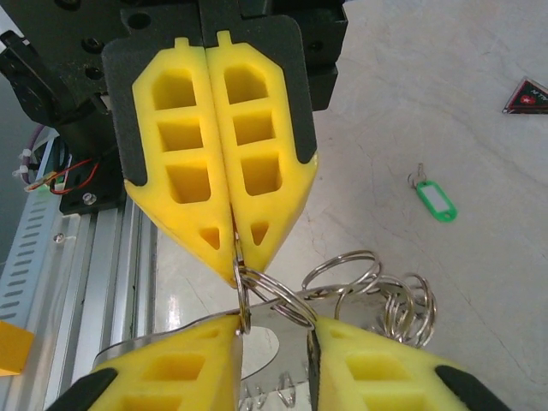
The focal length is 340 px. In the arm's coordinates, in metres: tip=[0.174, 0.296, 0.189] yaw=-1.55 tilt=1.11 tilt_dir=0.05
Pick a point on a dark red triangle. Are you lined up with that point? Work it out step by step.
Dark red triangle: at (529, 98)
Where the gripper would land if it went straight down: (293, 410)
Gap right in the picture ≈ 0.283 m
Gap up in the picture ≈ 0.297 m
Picture right, in the arm's axes = (cos(yaw), sin(yaw)) = (cos(-1.55), sin(-1.55)) = (0.021, -1.000)
Picture up, in the arm's axes = (-sin(yaw), cos(yaw)) = (1.000, 0.021)
Move = gap right × picture right + gap up × picture up = 0.283 × (0.021, -1.000) + 0.297 × (1.000, 0.021) = (0.303, -0.277) m
Goal = tip + move = (0.174, 0.296) + (0.303, -0.277) = (0.477, 0.019) m
Length of the move = √(0.303² + (-0.277)²) = 0.411 m
Lined up (within 0.02 m)? 0.411 ≥ 0.02, so no
